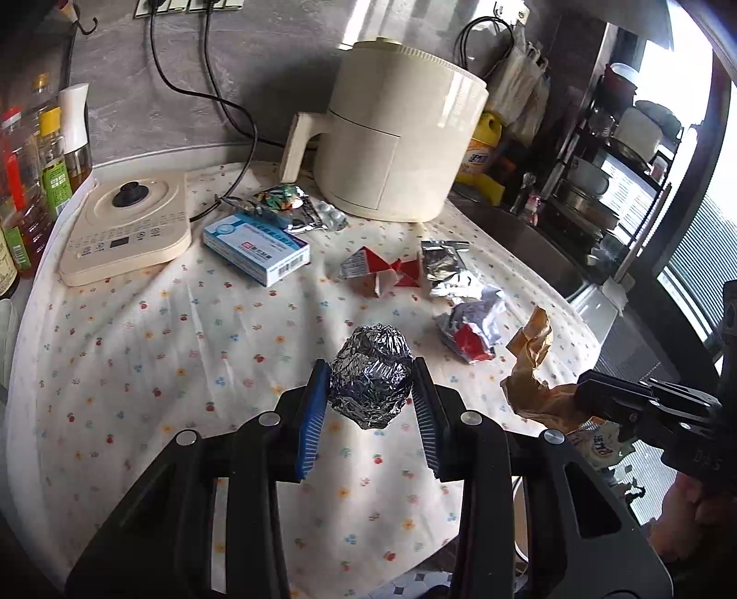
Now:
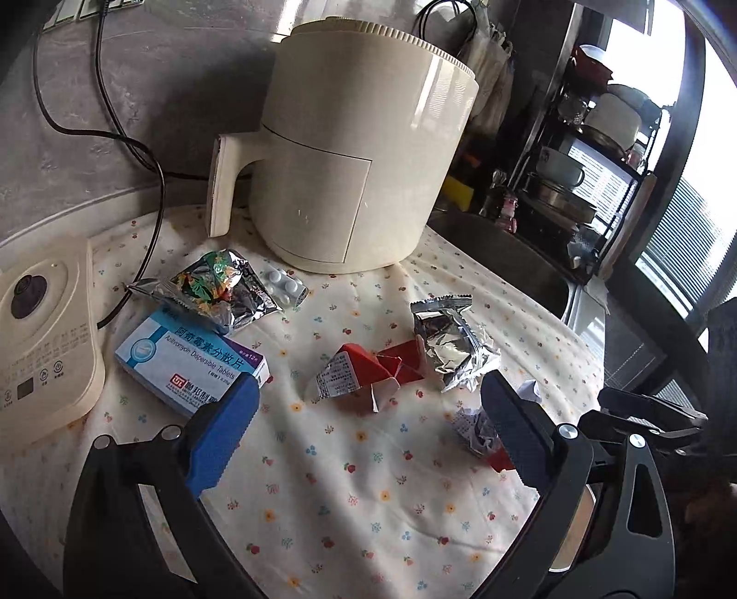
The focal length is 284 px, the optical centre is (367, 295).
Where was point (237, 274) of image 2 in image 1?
[300, 200]
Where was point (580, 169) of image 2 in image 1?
[606, 179]
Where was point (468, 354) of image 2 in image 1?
[455, 272]
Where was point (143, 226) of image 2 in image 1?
[230, 170]
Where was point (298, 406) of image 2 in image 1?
[323, 280]
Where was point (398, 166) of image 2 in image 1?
[419, 143]
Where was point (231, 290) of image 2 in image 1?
[294, 207]
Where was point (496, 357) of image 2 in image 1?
[480, 285]
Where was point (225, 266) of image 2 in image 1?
[292, 193]
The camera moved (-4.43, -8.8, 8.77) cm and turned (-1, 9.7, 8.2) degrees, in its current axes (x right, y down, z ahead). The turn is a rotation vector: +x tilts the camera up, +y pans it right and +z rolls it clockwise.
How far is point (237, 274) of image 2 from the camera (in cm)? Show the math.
Same point in image 1: (300, 200)
Lens distortion: too large to triangulate
Depth ≈ 22.5 cm
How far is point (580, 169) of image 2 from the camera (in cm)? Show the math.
Same point in image 1: (606, 179)
Lens distortion: too large to triangulate
Depth ≈ 52.0 cm
